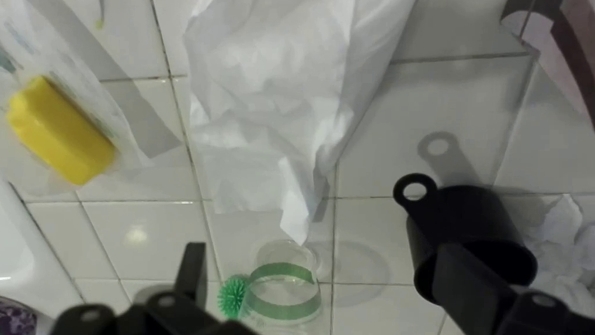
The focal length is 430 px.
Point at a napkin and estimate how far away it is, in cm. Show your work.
Pixel: (276, 104)
Endpoints: (187, 54), (358, 121)
Span in pixels = sqrt((358 - 187)^2 + (121 - 54)^2) = 184 px
True span ≈ 12.2 cm
Depth = focal length * true span / span in pixels = 430 * 12.2 / 184 = 28.5 cm
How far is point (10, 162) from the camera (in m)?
0.310
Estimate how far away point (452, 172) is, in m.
0.315
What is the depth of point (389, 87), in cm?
27.6
